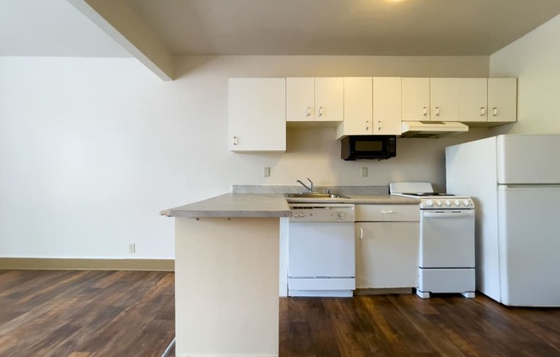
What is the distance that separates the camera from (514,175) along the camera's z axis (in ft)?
6.89

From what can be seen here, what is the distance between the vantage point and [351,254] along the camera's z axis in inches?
91.9

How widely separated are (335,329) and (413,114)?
2.13 meters

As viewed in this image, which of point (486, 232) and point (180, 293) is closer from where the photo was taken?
point (180, 293)

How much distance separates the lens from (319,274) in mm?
2330

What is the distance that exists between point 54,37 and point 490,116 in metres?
4.41

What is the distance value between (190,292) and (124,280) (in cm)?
176

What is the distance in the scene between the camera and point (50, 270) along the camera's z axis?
9.55 feet

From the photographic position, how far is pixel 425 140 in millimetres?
2971

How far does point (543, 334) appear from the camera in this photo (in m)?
1.78

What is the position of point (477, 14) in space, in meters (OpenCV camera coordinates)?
(1.66, -1.38, 2.15)

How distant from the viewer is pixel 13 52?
2.83 metres

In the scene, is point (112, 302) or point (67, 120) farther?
point (67, 120)

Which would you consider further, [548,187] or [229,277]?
[548,187]

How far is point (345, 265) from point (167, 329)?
4.95 ft

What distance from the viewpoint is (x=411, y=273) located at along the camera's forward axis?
7.79 ft

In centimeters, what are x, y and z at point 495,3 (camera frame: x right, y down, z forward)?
(169, -138, 202)

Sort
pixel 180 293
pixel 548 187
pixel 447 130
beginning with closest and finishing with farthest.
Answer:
pixel 180 293, pixel 548 187, pixel 447 130

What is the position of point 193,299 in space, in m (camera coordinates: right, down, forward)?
(-0.47, 0.66, 1.39)

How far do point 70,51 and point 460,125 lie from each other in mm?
4148

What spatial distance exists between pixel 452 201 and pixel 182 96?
2989 mm

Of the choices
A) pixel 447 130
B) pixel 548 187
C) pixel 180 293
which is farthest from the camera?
pixel 447 130

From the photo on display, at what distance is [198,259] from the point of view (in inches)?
54.5
